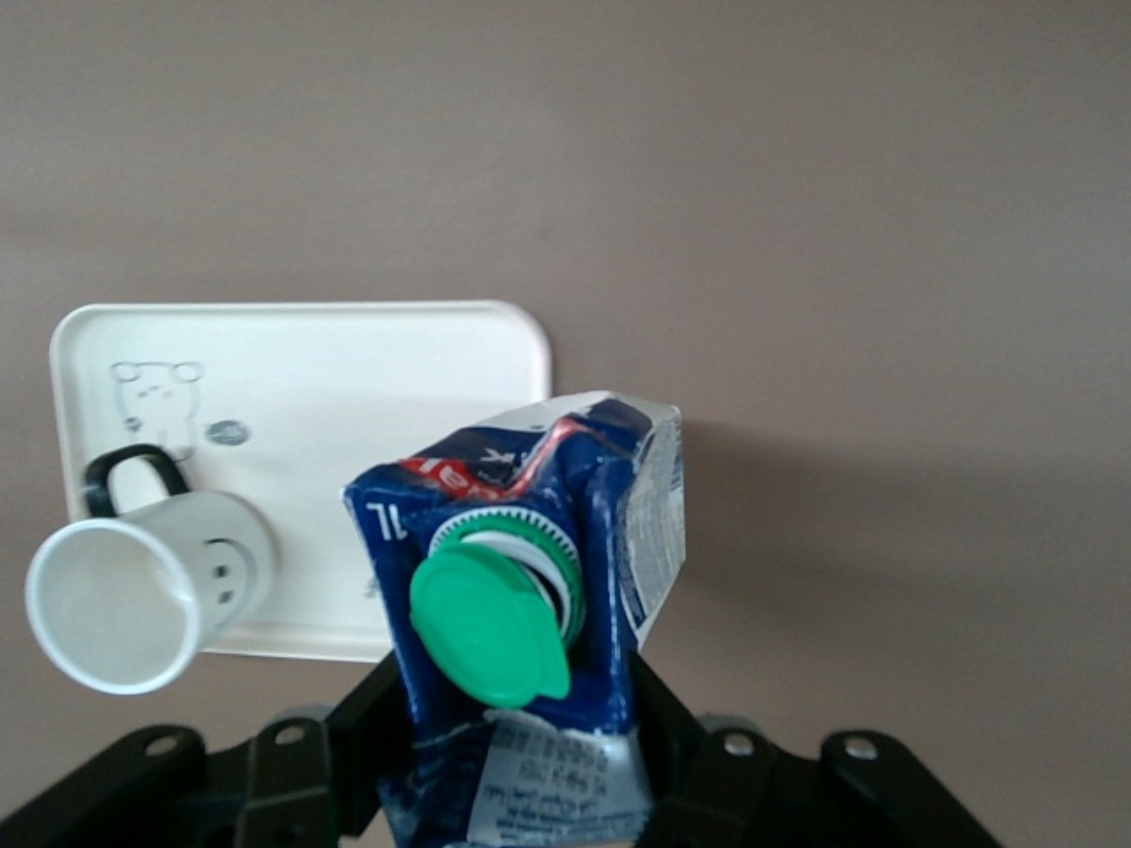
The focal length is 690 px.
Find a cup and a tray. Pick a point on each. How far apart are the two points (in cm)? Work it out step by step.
Cup: pixel (128, 592), depth ≈ 40.8 cm
Tray: pixel (273, 398), depth ≈ 41.8 cm
Offset across the image ≈ 14.5 cm
Depth offset = 41.8 − 40.8 = 1.0 cm
Distance = √(offset across the image² + depth offset²) = √(14.5² + 1.0²) = 14.5 cm
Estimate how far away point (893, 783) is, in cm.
9.9
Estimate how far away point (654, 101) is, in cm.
36.8
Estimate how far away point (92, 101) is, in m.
0.405
